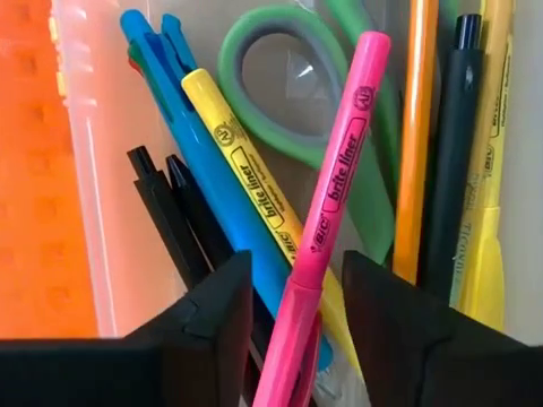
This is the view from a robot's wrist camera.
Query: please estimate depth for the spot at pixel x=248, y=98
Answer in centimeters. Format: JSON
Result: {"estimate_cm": 11.4}
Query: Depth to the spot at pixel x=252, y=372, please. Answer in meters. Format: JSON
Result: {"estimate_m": 0.122}
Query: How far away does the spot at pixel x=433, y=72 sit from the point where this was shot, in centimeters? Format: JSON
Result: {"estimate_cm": 10.5}
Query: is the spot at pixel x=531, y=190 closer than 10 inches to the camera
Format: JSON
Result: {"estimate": true}
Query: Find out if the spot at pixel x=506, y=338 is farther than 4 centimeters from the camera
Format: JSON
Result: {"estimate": true}
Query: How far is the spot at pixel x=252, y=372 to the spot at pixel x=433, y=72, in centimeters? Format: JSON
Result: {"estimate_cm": 11.0}
